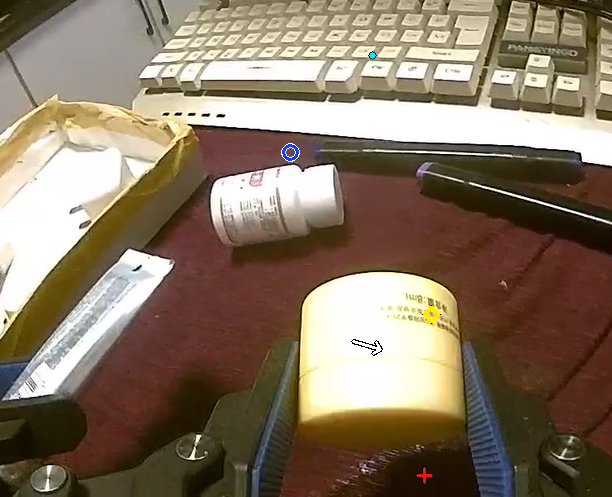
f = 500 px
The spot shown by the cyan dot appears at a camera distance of 308 millimeters.
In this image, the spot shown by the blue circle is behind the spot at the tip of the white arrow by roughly 198 millimeters.
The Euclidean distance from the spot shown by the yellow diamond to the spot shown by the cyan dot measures 243 millimeters.
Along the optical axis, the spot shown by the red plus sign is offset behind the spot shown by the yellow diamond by 46 millimeters.
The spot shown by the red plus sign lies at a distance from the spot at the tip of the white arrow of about 80 millimeters.
